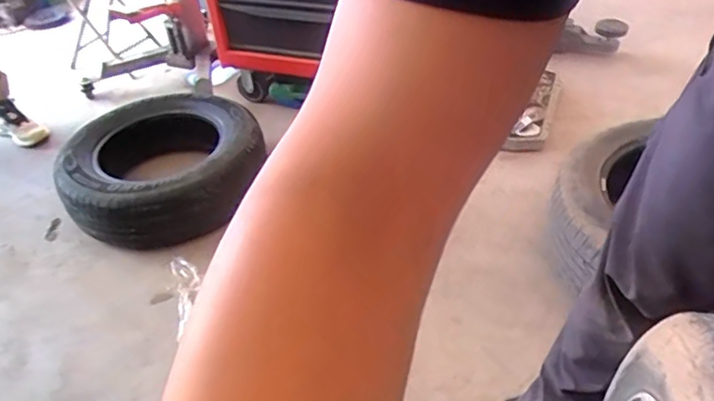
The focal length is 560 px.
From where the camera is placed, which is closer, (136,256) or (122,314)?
(122,314)

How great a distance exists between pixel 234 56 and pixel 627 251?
1.55 metres

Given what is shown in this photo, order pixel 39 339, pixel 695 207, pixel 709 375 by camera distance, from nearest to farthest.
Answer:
pixel 709 375
pixel 695 207
pixel 39 339

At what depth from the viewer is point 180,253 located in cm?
146.3

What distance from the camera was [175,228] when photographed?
1455 millimetres

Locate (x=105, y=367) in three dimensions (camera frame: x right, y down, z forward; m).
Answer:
(-0.556, 0.370, 1.236)

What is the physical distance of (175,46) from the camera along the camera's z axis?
2119mm

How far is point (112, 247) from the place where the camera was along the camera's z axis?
4.916ft

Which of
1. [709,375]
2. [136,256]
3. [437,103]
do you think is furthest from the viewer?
[136,256]

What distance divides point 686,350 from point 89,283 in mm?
1353

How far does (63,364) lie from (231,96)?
1.12 metres

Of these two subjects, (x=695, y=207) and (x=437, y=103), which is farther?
(x=695, y=207)

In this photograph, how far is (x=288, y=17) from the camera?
1933mm

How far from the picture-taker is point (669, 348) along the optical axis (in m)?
0.52

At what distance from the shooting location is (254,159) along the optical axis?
153.6cm

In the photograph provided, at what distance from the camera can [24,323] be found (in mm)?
1327

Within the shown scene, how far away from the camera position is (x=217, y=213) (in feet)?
4.88

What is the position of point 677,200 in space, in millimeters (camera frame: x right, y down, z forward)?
(370, 0, 646)

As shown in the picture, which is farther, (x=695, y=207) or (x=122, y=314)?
(x=122, y=314)

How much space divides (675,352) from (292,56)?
168.7 cm

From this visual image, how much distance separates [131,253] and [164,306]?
0.23 metres

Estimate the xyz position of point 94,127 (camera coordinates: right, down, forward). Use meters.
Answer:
(-0.751, -0.208, 1.603)

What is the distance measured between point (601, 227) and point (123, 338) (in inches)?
42.64
